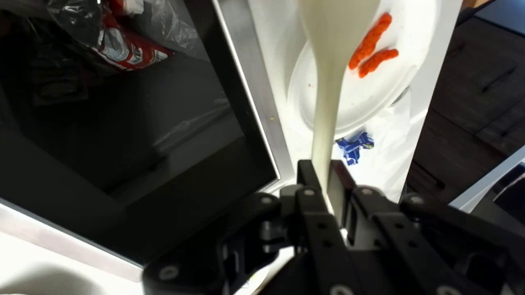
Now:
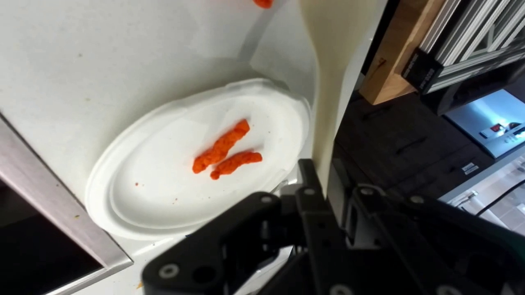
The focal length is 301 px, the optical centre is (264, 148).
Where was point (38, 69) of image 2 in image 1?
out of view
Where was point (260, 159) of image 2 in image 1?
[396, 54]
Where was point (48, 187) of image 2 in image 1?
[261, 86]
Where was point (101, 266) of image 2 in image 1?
[276, 177]
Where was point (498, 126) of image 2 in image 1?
out of view
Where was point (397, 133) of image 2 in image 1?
[478, 71]
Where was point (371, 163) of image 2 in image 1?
[455, 108]
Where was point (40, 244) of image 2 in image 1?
[223, 172]
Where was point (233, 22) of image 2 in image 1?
out of view
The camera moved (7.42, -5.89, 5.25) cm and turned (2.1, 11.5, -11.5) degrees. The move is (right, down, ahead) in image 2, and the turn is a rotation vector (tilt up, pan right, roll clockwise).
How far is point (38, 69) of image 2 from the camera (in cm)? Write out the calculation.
Same point in image 1: out of view, so can't triangulate
Depth by eye ≈ 11.1 cm
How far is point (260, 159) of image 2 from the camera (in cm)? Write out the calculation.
Same point in image 1: (396, 54)
Lens distortion: small
Without the rotation = (396, 54) rotated by (-2.1, -11.5, 11.5) degrees = (342, 92)
Shift in x = 342 - 260 = 82 px
Pixels from centre = 342 - 264 = 78 px
Depth = (focal length · move right - pixels from centre · move ahead) / shift = (301 · 7.42 - 78 · 5.25) / 82 = (2233.42 - 409.5) / 82 = 1823.92 / 82 = 22.2 cm
